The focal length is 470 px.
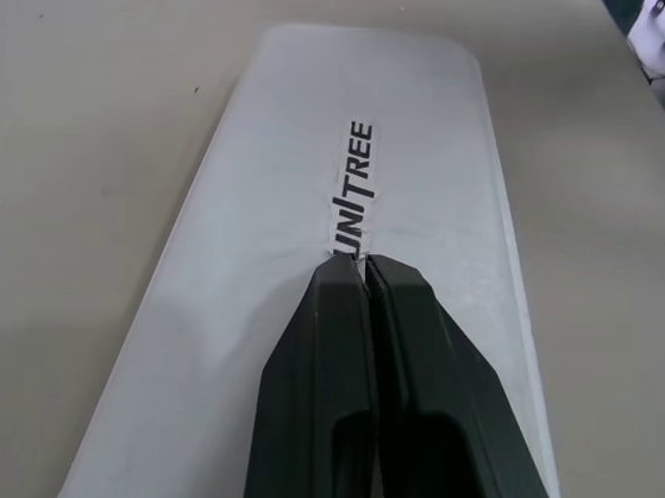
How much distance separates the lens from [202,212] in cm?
11.7

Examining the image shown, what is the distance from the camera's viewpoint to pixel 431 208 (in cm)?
11.6

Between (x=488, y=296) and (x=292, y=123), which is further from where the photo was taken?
(x=292, y=123)

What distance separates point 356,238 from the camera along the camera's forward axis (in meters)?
0.108

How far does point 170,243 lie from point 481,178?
0.081 m

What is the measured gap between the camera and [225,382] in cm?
8.7

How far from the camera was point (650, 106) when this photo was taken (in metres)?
0.203

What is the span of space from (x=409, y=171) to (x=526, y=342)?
0.051m

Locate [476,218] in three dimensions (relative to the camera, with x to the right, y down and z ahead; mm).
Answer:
(35, -8, 116)

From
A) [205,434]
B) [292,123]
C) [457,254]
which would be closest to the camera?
[205,434]

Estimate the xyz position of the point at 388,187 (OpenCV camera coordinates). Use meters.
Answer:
(0.014, -0.016, 0.120)

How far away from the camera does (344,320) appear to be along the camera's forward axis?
7.1 cm

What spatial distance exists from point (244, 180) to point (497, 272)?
6.6cm

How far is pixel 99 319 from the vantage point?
0.370 feet

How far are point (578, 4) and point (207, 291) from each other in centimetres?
28.6

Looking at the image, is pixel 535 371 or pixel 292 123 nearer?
pixel 535 371

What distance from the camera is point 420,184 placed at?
121 millimetres

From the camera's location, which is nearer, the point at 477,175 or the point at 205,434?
the point at 205,434

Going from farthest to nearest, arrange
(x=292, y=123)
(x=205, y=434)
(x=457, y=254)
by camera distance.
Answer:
(x=292, y=123) → (x=457, y=254) → (x=205, y=434)

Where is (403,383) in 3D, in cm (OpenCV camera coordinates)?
(0.9, 1.8, 6.2)

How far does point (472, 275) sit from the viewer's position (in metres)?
0.104

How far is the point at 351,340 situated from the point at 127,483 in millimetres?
45
